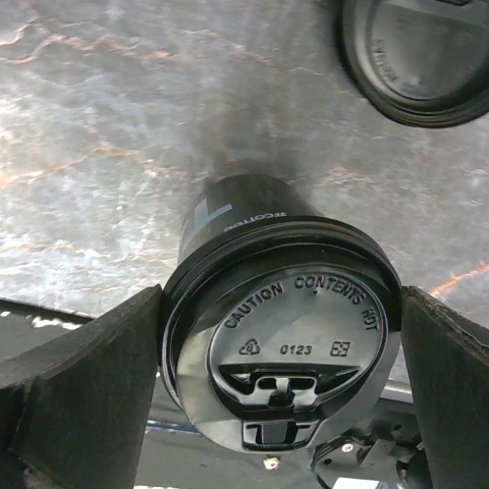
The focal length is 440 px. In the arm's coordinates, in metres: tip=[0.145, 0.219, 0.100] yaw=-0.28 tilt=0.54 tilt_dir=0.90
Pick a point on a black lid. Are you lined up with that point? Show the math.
Black lid: at (439, 55)
Where the gripper would land: (281, 295)
Offset right in the picture ≈ 0.089 m
Offset up in the picture ≈ 0.077 m
Picture right, in the arm's axes = (cos(yaw), sin(yaw)) = (cos(-0.28), sin(-0.28)) = (0.961, -0.276)
Picture up, in the arm's axes = (-sin(yaw), cos(yaw)) = (0.276, 0.961)
Move = offset right × picture right + offset up × picture up = 0.089 × (0.961, -0.276) + 0.077 × (0.276, 0.961) = (0.107, 0.049) m
Target = tip + move = (0.145, 0.219) + (0.107, 0.049) = (0.252, 0.268) m
Length of the move = √(0.107² + 0.049²) = 0.118 m
Lined up (within 0.02 m)? 0.118 ≥ 0.02, so no
